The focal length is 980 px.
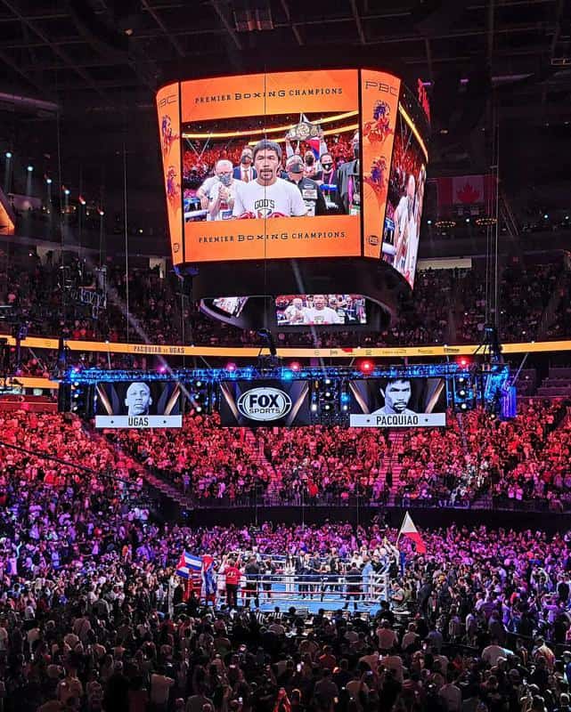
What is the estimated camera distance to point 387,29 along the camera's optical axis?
19.2 meters

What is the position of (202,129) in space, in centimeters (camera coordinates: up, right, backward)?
(328, -120, -1413)

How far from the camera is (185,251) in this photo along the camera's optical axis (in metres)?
14.5

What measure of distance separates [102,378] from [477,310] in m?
21.0

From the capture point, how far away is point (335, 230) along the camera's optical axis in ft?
45.8

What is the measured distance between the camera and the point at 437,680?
11.0 m

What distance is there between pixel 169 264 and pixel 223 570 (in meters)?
23.6

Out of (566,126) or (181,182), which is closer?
(181,182)

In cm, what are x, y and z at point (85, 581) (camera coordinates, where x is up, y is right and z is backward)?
(-477, -423, -2062)

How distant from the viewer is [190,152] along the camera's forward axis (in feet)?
47.1

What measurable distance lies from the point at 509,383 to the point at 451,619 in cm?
503

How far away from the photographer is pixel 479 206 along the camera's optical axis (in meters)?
39.2

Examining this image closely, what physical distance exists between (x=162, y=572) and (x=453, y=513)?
1213cm

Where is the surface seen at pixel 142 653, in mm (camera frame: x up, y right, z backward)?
(-3684, -1762, -12078)

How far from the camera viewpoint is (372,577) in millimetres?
22438

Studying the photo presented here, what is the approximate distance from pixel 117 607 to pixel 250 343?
22.9 meters

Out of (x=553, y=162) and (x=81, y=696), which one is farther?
(x=553, y=162)

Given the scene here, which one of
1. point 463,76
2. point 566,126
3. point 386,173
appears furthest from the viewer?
point 566,126

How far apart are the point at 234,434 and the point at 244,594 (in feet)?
47.5

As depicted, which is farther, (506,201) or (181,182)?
(506,201)

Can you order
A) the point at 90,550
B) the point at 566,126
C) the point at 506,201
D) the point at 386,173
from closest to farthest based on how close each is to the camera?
1. the point at 386,173
2. the point at 90,550
3. the point at 566,126
4. the point at 506,201

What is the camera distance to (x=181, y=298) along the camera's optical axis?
3950 centimetres

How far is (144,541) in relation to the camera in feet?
93.6
